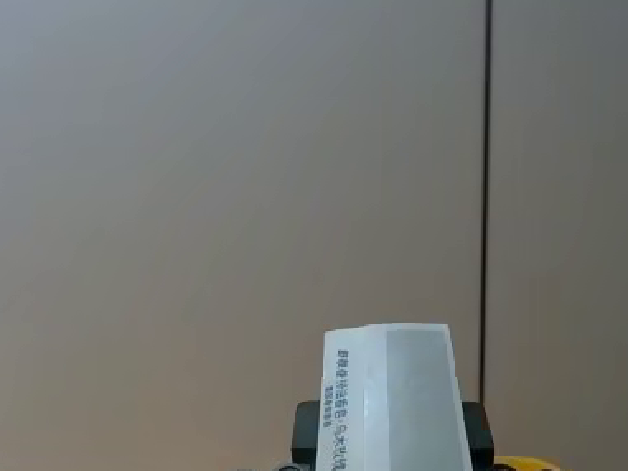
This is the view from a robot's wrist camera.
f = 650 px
1. What distance is point (183, 419) from the camera at?
46 cm
2. From this vantage point, how far off is point (86, 417)?
47 cm
3. What's the distance to point (309, 15) from the camera position?
43 cm
4. I want to know how far point (602, 185) is from the camera.
42 cm
5. Need depth of point (14, 112) from the camera.
45 cm
6. Depth to point (487, 65), please.
42 cm
7. In this photo, does point (289, 358) lie less than 20 cm from the point the shot was taken from? (Y/N)
N
